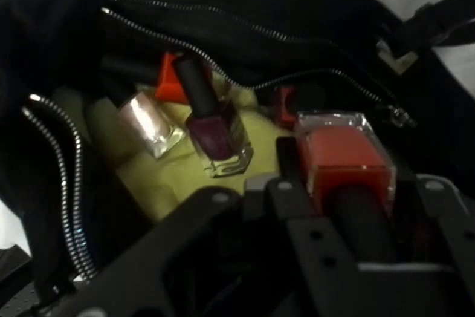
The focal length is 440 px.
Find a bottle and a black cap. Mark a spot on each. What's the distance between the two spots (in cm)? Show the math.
Bottle: pixel (215, 125), depth ≈ 26.7 cm
Black cap: pixel (188, 65), depth ≈ 25.8 cm
Difference in the image plane ≈ 3.9 cm
Depth difference = 26.7 - 25.8 = 0.9 cm
Total distance = sqrt(difference in the image plane^2 + depth difference^2) = sqrt(3.9^2 + 0.9^2) = 4.0 cm
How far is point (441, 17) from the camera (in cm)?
21.1
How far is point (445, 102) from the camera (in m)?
0.224
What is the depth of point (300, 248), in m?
0.092
